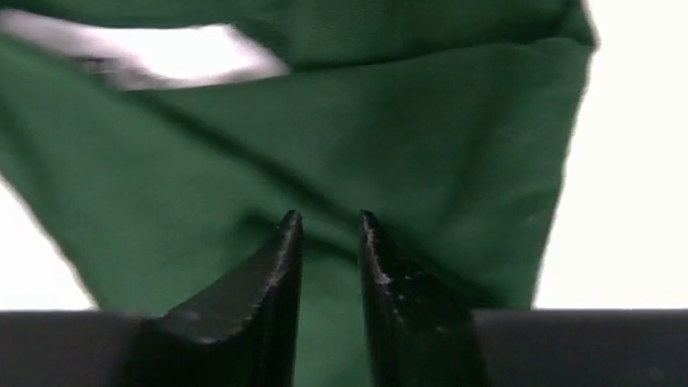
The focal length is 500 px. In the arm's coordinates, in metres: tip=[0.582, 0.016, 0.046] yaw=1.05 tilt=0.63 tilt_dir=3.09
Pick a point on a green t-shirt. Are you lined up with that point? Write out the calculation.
Green t-shirt: pixel (413, 139)
Spot straight below the gripper: (355, 186)
Offset right in the image: about 0.020 m
Offset up in the image: about 0.018 m
Image right, in the arm's axes = (cos(yaw), sin(yaw)) = (cos(1.05), sin(1.05)) = (0.498, 0.867)
Image up, in the arm's axes = (-sin(yaw), cos(yaw)) = (-0.867, 0.498)
Move = offset right * image right + offset up * image up = 0.020 * (0.498, 0.867) + 0.018 * (-0.867, 0.498) = (-0.006, 0.026) m
New position = tip + move = (0.582, 0.016) + (-0.006, 0.026) = (0.576, 0.042) m
Distance to move = sqrt((-0.006)^2 + 0.026^2) = 0.027 m
Lined up (within 0.02 m)? 0.027 >= 0.02, so no
